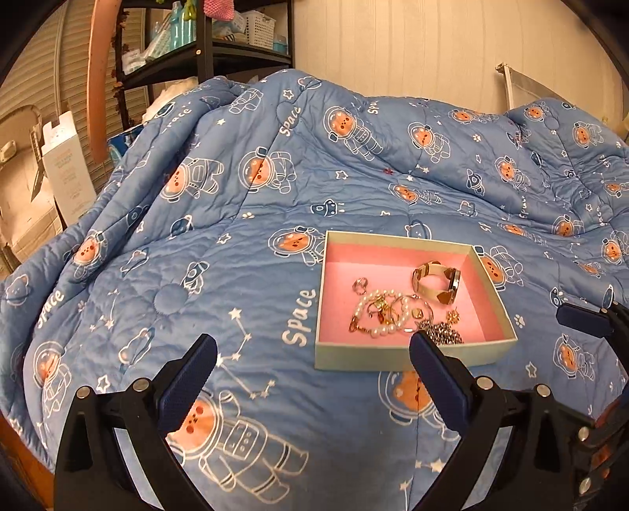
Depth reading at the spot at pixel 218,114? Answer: 14 inches
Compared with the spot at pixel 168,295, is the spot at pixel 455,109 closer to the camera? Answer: no
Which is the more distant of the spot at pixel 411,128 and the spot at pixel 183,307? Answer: the spot at pixel 411,128
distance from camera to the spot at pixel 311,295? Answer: 11 inches
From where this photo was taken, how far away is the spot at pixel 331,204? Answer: 17 inches
